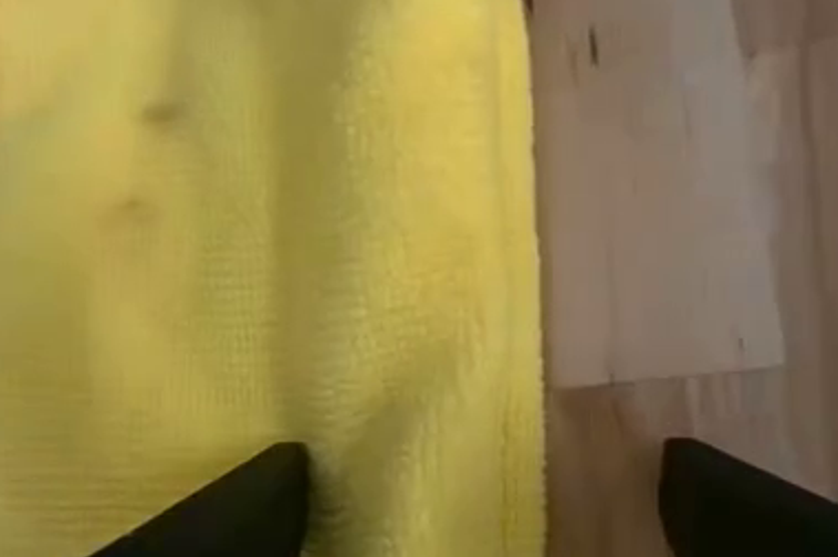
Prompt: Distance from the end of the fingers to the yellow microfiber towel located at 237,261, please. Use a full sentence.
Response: From the fingertips, the distance to the yellow microfiber towel located at 237,261 comes to 5.5 centimetres.

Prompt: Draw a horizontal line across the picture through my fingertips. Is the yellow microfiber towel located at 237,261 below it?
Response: No.

